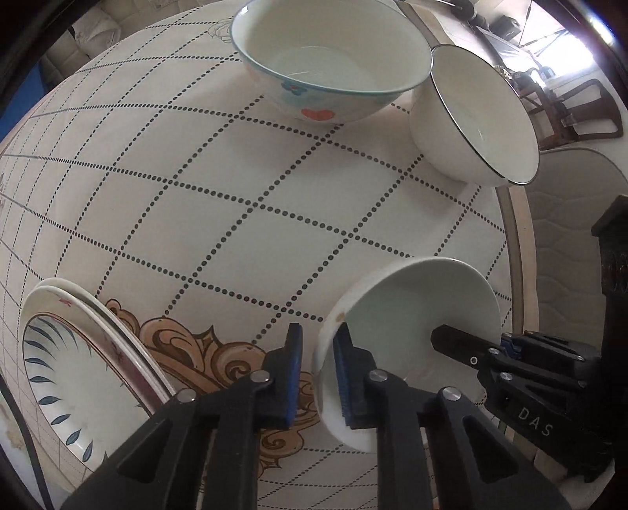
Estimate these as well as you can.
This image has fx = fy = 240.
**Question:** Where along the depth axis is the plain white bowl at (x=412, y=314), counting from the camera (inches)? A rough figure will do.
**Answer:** about 6 in

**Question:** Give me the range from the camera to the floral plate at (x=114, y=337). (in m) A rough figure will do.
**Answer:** about 0.09 m

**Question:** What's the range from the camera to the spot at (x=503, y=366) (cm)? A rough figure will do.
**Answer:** about 9 cm

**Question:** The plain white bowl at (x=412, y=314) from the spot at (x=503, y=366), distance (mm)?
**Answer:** about 70 mm

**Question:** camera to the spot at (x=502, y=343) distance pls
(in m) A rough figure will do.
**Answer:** about 0.11 m

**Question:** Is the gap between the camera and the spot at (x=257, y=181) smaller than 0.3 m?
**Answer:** yes

